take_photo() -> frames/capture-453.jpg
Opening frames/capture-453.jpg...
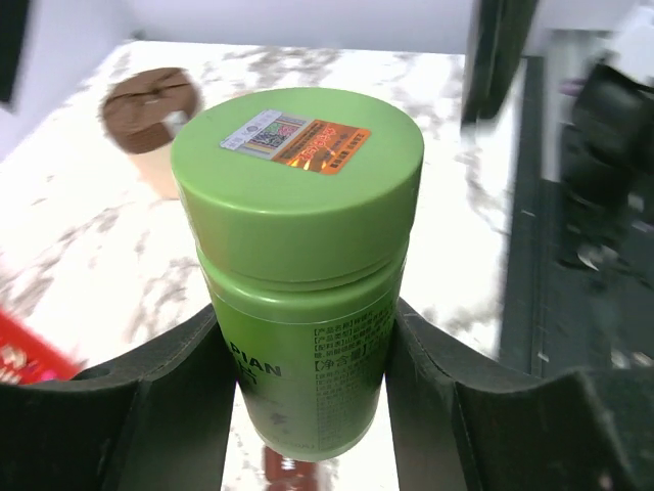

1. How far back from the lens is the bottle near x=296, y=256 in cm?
6.8 cm
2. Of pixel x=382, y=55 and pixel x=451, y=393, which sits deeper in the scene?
pixel x=382, y=55
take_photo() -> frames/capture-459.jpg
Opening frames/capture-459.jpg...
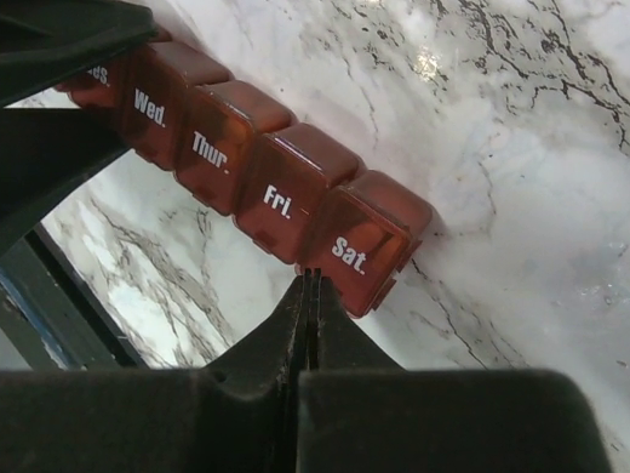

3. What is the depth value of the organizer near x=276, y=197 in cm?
14.9 cm
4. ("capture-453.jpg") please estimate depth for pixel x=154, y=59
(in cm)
70.3 cm
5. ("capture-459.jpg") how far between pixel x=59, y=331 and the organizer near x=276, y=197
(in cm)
26.8 cm
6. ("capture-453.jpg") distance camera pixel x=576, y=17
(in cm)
56.0 cm
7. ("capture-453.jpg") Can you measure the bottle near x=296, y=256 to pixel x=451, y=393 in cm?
3.3 cm
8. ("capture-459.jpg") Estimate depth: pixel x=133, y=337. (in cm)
28.7 cm
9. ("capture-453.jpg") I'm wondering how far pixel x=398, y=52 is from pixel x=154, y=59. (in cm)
42.6 cm
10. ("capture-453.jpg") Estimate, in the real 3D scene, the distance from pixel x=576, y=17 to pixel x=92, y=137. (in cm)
72.6 cm
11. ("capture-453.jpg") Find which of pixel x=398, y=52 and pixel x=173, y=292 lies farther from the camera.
pixel x=398, y=52
